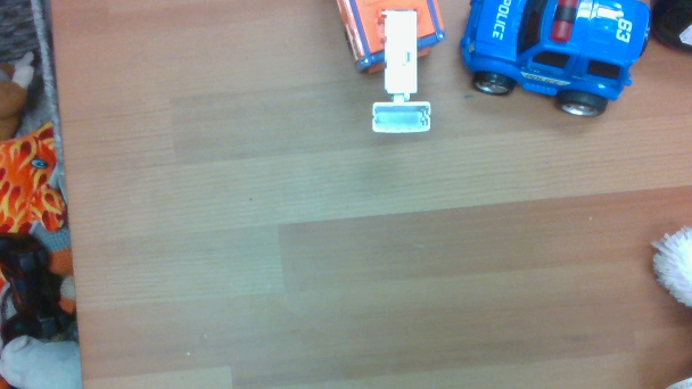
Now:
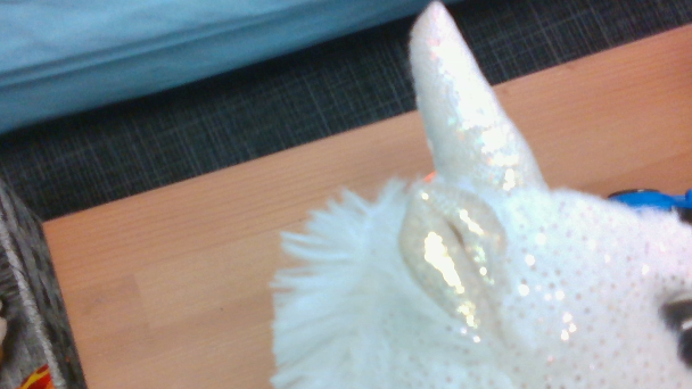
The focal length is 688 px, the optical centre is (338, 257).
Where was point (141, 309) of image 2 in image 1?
[114, 25]
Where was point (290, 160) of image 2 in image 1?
out of view
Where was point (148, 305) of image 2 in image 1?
[120, 23]
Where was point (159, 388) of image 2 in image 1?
[117, 90]
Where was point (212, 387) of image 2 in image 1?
[157, 98]
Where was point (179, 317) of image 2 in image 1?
[142, 38]
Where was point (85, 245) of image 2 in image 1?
out of view
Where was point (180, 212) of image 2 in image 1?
out of view
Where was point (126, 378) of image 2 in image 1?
[93, 76]
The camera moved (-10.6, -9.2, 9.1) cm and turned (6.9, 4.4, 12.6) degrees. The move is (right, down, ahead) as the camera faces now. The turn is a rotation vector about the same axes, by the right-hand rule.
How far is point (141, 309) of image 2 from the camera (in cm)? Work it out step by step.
Same point in image 1: (114, 25)
Lens distortion: small
Without the rotation = (114, 25) rotated by (-6.9, -4.4, -12.6) degrees = (25, 167)
Shift in y = 167 - 309 = -142 px
Pixels from centre = 167 - 257 = -90 px
Depth = (focal length * move down - pixels from centre * move ahead) / shift = (688 * (-9.2) - (-90) * 9.1) / (-142) = (-6329.6 - (-819)) / (-142) = -5510.6 / (-142) = 38.8 cm
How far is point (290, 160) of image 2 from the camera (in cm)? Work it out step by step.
Same point in image 1: out of view, so can't triangulate
Depth ≈ 40.8 cm
